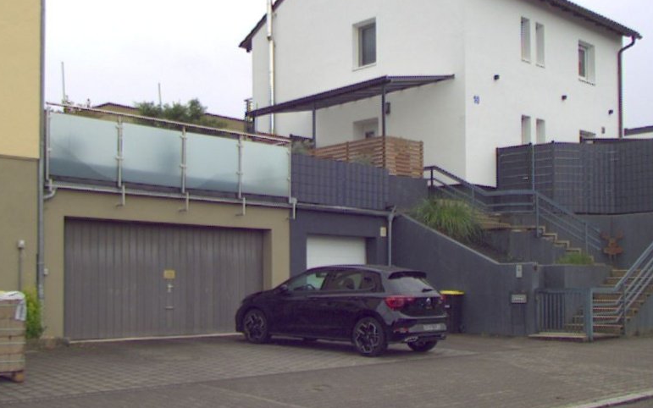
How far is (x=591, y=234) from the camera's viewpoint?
2237 cm

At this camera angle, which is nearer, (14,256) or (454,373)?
(454,373)

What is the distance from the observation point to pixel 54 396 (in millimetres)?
8650

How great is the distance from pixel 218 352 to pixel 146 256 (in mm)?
3633

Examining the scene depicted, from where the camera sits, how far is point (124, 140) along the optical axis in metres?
15.4

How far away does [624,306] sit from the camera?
64.3ft

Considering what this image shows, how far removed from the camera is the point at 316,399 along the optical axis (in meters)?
9.11

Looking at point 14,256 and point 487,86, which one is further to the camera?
point 487,86

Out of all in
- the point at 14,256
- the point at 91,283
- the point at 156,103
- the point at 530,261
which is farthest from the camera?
the point at 156,103

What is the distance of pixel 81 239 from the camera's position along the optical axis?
15.0 m

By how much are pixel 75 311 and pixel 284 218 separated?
521cm

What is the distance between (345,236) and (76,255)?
284 inches

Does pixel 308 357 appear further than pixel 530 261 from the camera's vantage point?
No

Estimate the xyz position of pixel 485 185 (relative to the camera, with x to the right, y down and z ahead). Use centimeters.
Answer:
(435, -46, 2363)

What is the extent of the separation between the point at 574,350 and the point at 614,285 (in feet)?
21.3

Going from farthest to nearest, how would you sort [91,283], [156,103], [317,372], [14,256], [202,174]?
[156,103], [202,174], [91,283], [14,256], [317,372]

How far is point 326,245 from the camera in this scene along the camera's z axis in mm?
19614

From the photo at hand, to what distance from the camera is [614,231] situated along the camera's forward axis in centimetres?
2250

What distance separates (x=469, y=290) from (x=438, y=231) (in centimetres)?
157

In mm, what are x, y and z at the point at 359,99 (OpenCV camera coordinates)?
(969, -3016, 25799)

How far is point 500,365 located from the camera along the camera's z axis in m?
12.5

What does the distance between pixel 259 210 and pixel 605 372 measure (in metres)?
8.17

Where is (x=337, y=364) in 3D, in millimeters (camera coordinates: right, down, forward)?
(147, 2200, 11907)
